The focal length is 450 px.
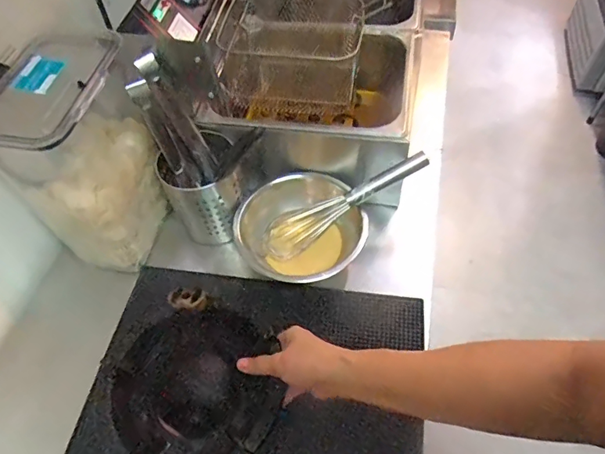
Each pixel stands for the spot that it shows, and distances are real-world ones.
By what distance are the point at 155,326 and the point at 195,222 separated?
193 mm

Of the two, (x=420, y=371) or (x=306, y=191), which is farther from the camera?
(x=306, y=191)

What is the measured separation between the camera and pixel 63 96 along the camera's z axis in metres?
0.516

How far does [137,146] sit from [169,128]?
0.070 meters

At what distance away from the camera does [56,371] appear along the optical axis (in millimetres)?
696

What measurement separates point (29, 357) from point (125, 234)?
0.768ft

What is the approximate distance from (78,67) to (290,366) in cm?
42.5

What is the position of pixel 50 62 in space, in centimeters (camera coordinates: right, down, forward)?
(-29.9, -19.5, 53.9)

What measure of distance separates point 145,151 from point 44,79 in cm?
16.7

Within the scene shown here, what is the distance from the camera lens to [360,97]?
886 millimetres

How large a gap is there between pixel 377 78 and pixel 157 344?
23.87 inches

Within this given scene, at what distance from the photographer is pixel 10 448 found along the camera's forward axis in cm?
60.8

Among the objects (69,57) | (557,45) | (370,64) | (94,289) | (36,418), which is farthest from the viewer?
(557,45)

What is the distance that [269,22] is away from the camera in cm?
86.8

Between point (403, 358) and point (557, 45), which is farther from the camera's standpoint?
point (557, 45)

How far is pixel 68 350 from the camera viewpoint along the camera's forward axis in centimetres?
71.7

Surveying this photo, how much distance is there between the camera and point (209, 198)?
661 millimetres

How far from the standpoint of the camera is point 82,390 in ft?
2.332

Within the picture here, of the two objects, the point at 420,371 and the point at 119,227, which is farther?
the point at 119,227

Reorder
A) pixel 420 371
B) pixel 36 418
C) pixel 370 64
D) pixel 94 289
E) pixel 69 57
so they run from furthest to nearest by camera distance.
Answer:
1. pixel 370 64
2. pixel 94 289
3. pixel 36 418
4. pixel 69 57
5. pixel 420 371

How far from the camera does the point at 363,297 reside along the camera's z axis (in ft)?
2.233

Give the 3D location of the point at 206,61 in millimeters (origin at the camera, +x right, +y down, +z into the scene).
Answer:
(-133, -230, 633)

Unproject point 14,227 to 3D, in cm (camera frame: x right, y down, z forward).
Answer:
(-40.9, 0.0, 64.5)
